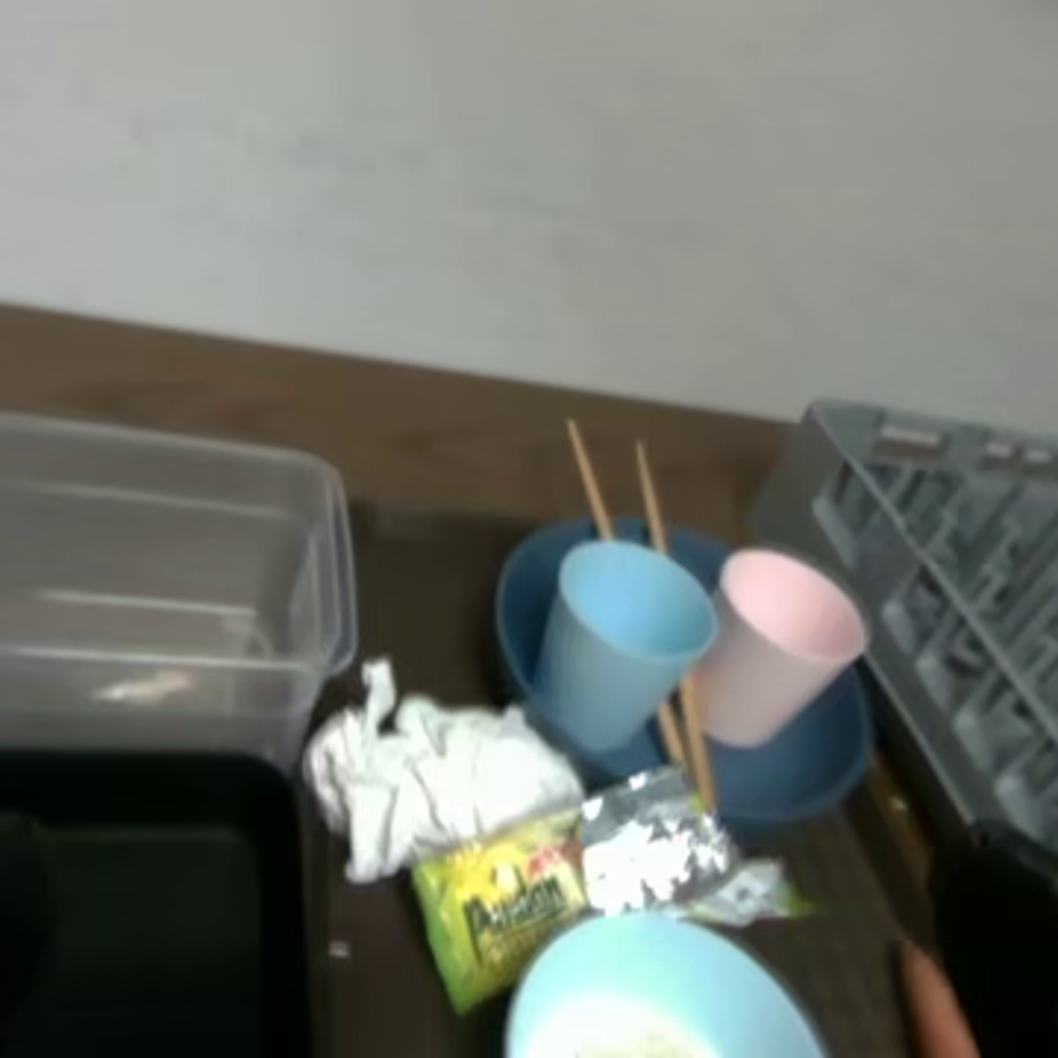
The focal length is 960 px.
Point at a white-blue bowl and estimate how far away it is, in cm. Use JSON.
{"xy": [636, 965], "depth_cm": 36.7}
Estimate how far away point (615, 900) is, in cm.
38.2
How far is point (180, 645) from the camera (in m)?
0.456
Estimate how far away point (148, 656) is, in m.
0.329
